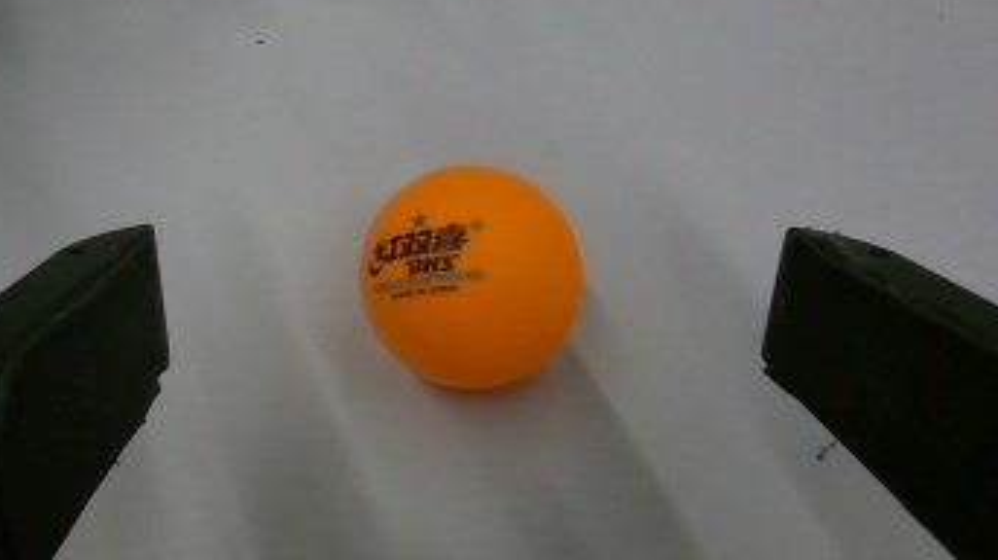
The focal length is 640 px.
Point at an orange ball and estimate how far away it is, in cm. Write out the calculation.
Pixel: (468, 255)
Edges: (360, 278), (582, 278)
Apparent size = 582 - 360 = 222 px
Actual size ≈ 3.6 cm
Depth = focal length * actual size / apparent size = 640 * 3.6 / 222 = 10.4 cm
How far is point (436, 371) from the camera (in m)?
0.104
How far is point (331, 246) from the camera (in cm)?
13.8
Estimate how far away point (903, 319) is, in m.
0.070
